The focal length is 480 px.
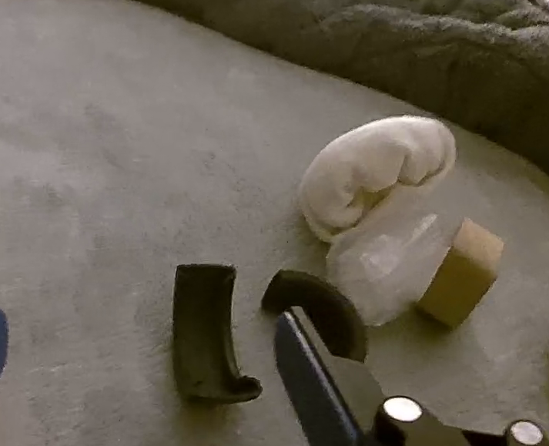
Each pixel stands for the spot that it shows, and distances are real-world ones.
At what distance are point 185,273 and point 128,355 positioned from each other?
0.111ft

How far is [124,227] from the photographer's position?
19.0 cm

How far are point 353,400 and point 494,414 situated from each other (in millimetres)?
128

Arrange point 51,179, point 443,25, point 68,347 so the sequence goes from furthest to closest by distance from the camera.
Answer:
point 443,25 > point 51,179 > point 68,347

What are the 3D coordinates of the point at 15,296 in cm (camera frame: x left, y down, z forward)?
(9.2, 2.8, 15.2)

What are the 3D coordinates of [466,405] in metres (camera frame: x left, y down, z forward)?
(-0.083, 0.073, 0.173)

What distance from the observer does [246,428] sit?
0.468ft

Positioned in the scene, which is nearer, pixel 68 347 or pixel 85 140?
pixel 68 347

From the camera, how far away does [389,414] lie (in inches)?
3.09

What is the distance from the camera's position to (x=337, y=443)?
0.080m

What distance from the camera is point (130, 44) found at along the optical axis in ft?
1.062

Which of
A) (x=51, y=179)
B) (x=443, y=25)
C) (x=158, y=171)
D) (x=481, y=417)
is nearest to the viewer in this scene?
(x=481, y=417)

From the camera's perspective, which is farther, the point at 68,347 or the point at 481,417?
the point at 481,417

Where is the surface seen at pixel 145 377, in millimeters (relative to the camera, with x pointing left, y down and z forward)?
(40, 51, 146)

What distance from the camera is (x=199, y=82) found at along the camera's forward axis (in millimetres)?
302

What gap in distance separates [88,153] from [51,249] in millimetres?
67

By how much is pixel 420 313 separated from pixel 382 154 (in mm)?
71

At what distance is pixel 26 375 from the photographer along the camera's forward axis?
13.3cm

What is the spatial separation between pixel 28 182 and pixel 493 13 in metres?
0.480

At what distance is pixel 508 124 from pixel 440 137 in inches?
7.71

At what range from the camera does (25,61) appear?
0.272m

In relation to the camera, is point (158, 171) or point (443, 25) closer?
point (158, 171)

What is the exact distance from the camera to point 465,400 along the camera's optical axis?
174 mm
